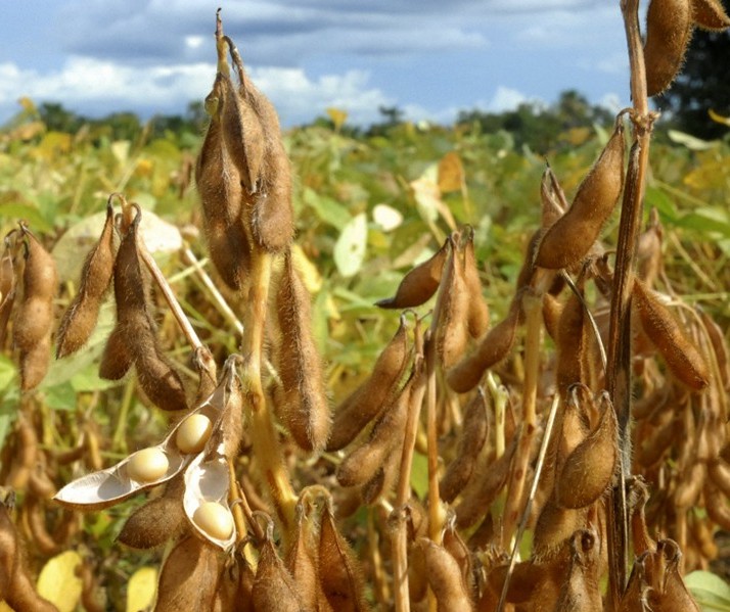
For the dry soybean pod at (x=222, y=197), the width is 1 cm.
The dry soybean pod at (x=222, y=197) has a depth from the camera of 37 cm.
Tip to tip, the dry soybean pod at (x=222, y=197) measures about 5 cm.
